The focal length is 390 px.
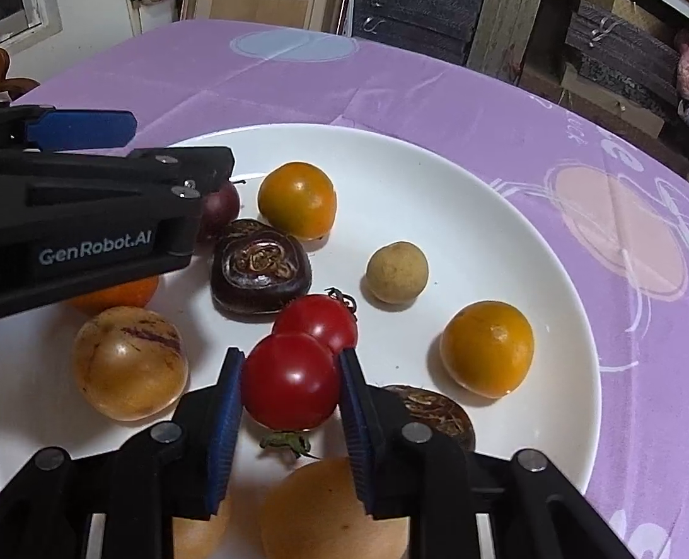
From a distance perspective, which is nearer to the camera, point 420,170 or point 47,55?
point 420,170

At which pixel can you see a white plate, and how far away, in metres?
(516,241), 0.182 metres

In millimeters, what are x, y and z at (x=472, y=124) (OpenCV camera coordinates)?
(123, -142, 327)

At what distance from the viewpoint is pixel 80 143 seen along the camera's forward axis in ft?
0.44

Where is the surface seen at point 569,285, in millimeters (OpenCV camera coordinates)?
(107, 4, 160)

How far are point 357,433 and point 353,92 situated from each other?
1.089ft

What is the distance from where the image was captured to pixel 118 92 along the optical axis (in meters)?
0.32

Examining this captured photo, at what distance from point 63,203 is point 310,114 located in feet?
0.90

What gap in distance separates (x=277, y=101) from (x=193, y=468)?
31.8cm

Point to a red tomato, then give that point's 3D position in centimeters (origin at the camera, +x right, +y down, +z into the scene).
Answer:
[289, 383], at (-1.5, 2.9, 10.4)

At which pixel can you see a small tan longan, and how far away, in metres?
[398, 272], 0.164 metres

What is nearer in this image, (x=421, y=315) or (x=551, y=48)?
(x=421, y=315)

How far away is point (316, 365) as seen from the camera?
10.9 centimetres

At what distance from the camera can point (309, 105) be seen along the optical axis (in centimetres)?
31.2

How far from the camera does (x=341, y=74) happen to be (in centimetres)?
36.9

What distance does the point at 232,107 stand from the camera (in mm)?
302

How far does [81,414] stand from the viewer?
4.88 inches

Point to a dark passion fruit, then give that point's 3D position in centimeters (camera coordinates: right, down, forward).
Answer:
[261,269], at (-3.4, -0.4, 15.6)

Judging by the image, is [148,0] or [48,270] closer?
[48,270]

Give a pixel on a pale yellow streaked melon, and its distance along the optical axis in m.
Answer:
[128,361], 0.111 m

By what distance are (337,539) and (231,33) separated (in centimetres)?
58.0

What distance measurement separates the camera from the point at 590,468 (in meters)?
0.11

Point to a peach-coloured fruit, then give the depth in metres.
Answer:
[333, 524], 0.090 metres
